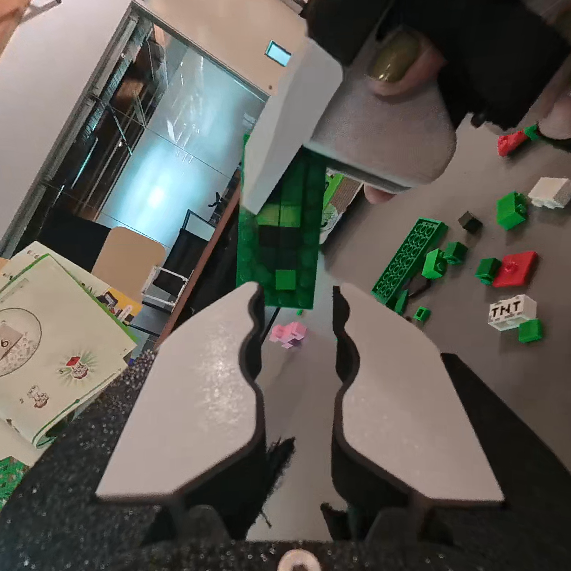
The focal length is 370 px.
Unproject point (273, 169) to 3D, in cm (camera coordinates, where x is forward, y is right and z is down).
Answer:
(12.7, -0.3, -3.7)

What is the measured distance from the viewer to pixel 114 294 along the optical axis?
0.470 meters

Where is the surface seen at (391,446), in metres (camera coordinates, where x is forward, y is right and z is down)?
(0.068, 0.020, 0.031)

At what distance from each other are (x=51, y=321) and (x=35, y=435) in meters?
0.128

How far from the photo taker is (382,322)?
10.4cm

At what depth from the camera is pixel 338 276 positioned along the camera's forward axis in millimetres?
382

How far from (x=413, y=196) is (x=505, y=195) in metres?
0.111

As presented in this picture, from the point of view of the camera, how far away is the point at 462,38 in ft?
0.332

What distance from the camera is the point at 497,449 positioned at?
0.220 ft

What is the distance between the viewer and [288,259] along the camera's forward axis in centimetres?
14.7

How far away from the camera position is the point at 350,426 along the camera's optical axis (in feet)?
0.237

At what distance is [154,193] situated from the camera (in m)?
3.824

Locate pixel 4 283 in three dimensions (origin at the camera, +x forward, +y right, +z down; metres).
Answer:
(0.473, -0.344, 0.000)

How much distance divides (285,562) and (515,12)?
0.130 m

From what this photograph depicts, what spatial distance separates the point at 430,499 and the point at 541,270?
0.455ft

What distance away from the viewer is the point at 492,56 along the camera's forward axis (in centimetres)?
10.1
